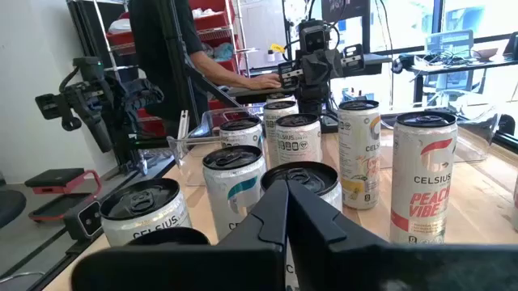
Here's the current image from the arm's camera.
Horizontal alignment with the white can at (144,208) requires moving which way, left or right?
left
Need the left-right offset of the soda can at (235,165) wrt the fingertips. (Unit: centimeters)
3.5cm to the left
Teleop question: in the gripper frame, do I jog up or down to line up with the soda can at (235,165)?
down
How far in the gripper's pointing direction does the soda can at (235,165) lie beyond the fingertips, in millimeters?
approx. 110mm
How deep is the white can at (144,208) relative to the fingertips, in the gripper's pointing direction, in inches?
approx. 2.1in
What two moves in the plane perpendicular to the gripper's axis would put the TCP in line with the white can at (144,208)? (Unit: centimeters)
9.1cm to the left, 4.6cm down
